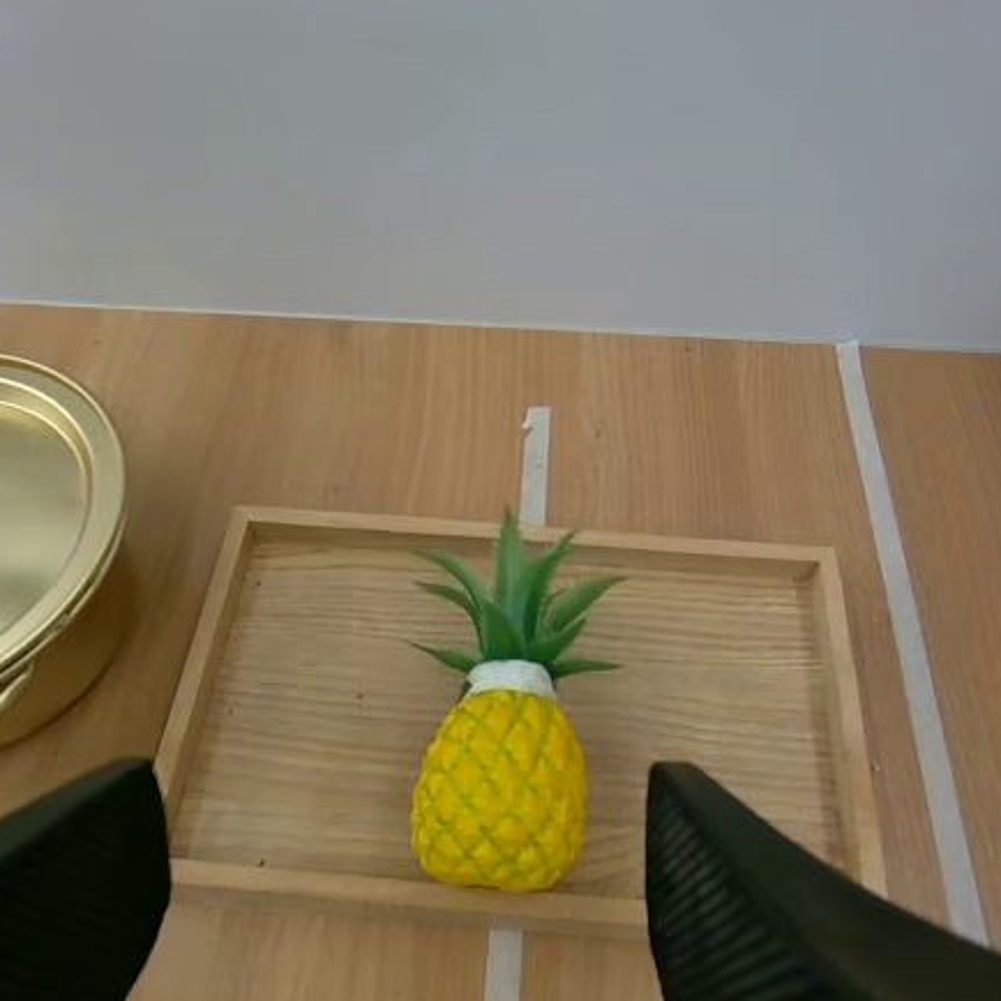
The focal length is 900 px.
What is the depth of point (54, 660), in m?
0.33
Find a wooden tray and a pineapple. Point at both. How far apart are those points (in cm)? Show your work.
Wooden tray: at (307, 711), depth ≈ 35.2 cm
Pineapple: at (503, 780), depth ≈ 27.9 cm
Difference across the image ≈ 7.8 cm
Depth difference = 35.2 - 27.9 = 7.3 cm
Straight-line distance = √(difference across the image² + depth difference²) = √(7.8² + 7.3²) = 10.7 cm
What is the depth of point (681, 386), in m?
0.46
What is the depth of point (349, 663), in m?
0.36
